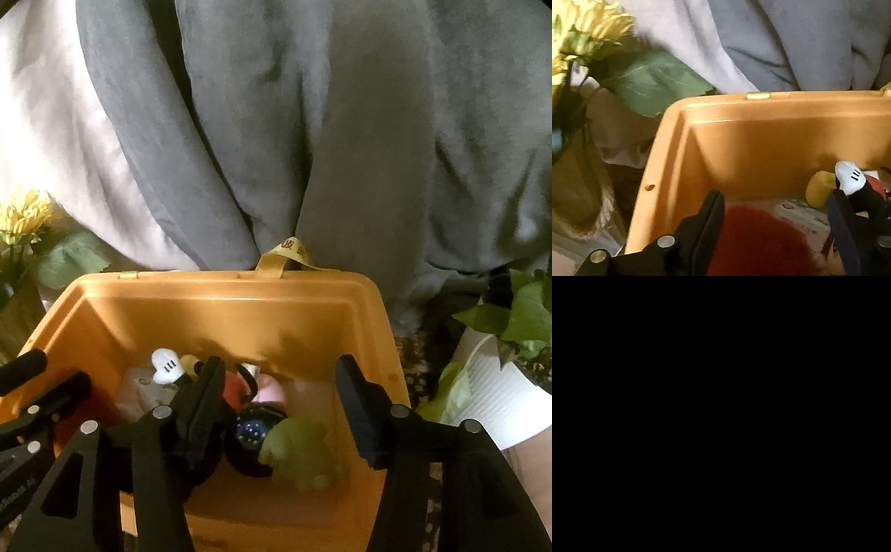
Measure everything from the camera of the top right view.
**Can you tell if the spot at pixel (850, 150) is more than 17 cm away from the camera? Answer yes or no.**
yes

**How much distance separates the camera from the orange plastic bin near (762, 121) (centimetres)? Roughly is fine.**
approximately 21 cm

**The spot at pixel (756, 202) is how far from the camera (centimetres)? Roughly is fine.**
approximately 28 cm

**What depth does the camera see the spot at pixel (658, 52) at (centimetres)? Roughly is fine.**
approximately 23 cm

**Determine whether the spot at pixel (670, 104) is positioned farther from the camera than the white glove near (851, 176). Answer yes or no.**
yes

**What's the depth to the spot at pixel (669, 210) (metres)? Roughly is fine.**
approximately 0.15 m

